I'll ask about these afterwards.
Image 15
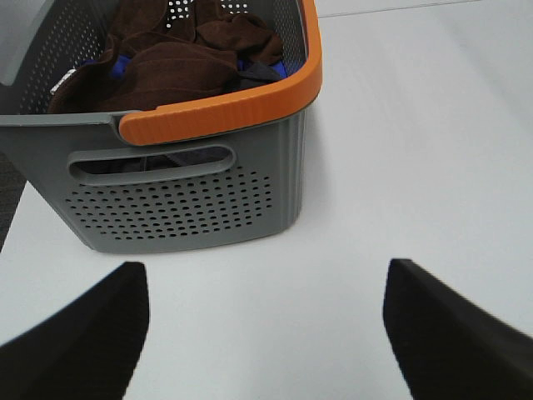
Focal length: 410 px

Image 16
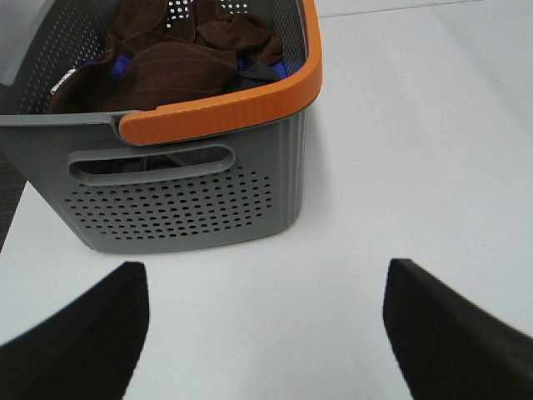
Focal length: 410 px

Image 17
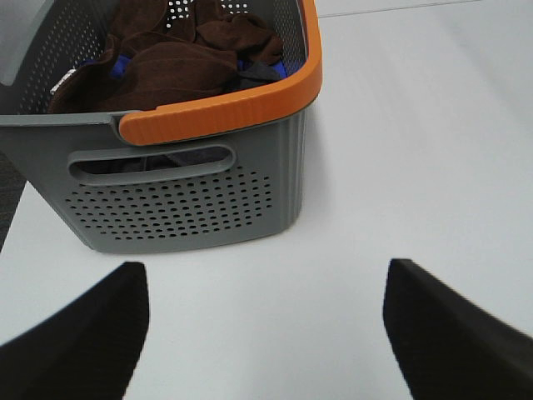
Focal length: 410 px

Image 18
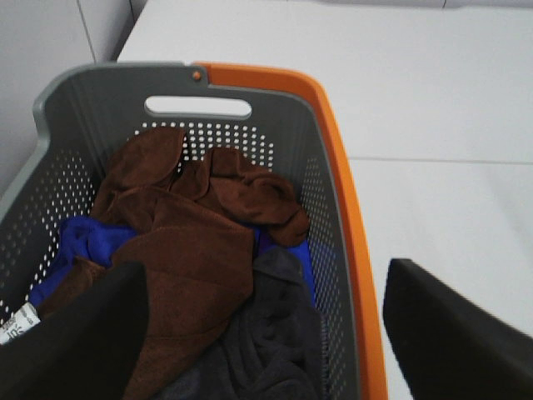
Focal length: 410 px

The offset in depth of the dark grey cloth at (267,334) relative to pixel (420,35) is -591 millimetres.
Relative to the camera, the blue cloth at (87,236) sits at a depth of 377 millimetres.
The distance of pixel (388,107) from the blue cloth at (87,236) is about 535 millimetres.
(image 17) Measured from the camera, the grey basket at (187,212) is 357 millimetres away.
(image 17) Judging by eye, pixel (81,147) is 286 millimetres from the camera.
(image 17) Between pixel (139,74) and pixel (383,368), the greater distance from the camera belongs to pixel (139,74).
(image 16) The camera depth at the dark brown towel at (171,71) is 406 millimetres.
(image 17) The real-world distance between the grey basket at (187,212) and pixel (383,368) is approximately 206 millimetres.
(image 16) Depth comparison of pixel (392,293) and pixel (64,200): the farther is pixel (64,200).
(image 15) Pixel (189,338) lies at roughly 359 millimetres from the camera.
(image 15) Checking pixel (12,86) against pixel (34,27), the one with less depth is pixel (12,86).
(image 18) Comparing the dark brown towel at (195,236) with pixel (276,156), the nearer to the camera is the dark brown towel at (195,236).
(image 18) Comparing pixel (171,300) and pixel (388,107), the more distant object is pixel (388,107).
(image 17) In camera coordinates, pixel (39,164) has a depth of 303 millimetres.
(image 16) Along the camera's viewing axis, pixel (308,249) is 409 millimetres out.
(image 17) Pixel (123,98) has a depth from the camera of 387 millimetres.
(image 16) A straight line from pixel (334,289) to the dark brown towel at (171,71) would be 260 millimetres long.
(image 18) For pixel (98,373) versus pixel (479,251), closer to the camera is pixel (98,373).
